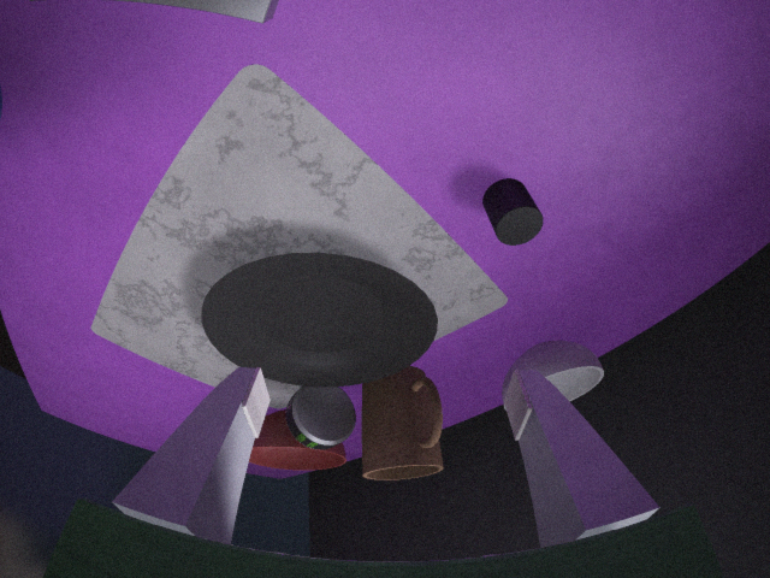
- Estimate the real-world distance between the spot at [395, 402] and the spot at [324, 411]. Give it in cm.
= 9.0
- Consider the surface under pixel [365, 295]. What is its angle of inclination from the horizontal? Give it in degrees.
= 2
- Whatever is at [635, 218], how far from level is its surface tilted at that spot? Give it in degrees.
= 0
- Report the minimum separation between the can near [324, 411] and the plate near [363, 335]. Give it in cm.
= 2.0
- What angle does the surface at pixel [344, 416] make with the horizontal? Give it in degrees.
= 90
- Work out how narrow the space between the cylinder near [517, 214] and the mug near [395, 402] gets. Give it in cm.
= 19.2
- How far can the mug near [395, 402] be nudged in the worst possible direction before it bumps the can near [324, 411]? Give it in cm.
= 1.0
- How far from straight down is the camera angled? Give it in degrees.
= 50
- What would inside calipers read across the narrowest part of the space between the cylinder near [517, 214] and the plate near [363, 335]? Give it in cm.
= 7.1
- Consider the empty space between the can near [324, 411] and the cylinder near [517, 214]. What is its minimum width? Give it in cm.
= 29.5
